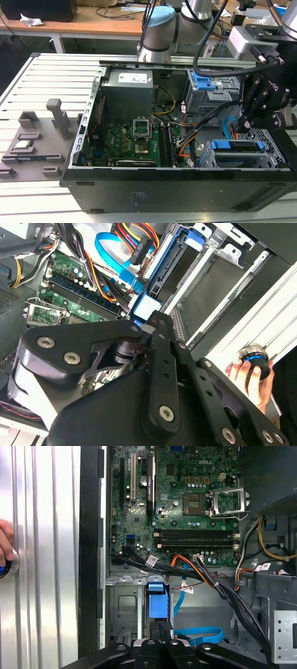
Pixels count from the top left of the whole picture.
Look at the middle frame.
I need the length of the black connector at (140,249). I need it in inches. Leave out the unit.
1.0

